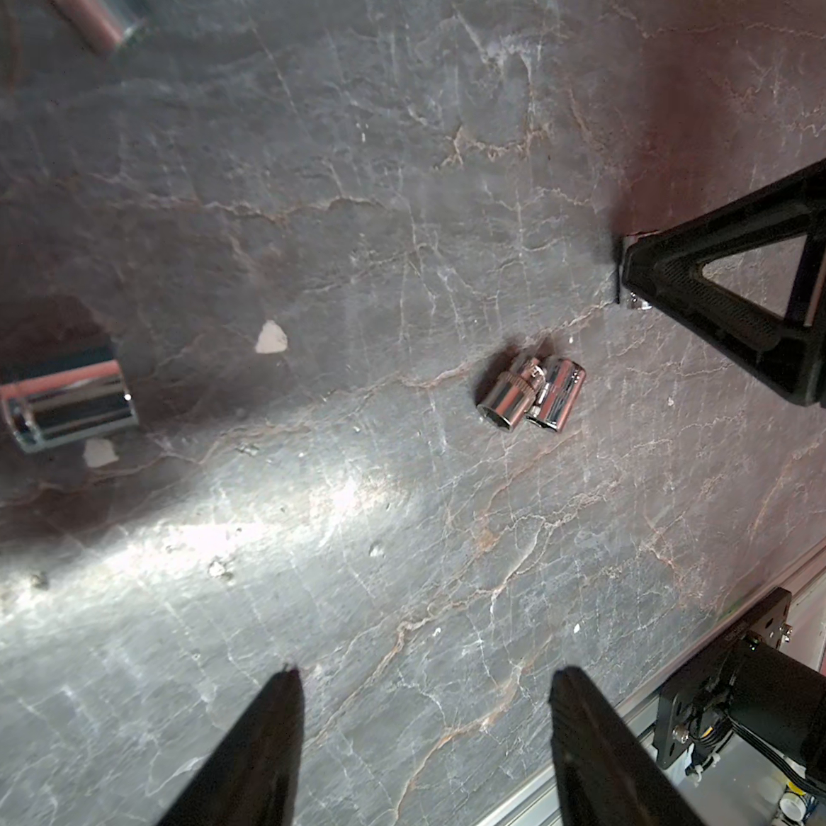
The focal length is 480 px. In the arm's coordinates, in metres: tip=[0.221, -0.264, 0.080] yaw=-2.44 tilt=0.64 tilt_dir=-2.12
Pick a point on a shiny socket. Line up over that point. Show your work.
Shiny socket: at (66, 399)
Where the gripper would land: (296, 541)
Error right in the image ≈ -0.050 m
Error up in the image ≈ 0.053 m
Image right, in the arm's axes = (cos(yaw), sin(yaw)) = (cos(-2.44), sin(-2.44)) = (-0.764, -0.645)
Image up, in the arm's axes = (-sin(yaw), cos(yaw)) = (0.645, -0.764)
Move = error right · image right + error up · image up = -0.050 · (-0.764, -0.645) + 0.053 · (0.645, -0.764) = (0.072, -0.008) m
Goal = tip + move = (0.221, -0.264) + (0.072, -0.008) = (0.293, -0.272) m
Length of the move = √(0.072² + (-0.008)²) = 0.072 m
Lined up to begin with (within 0.02 m)? 0.072 ≥ 0.02, so no
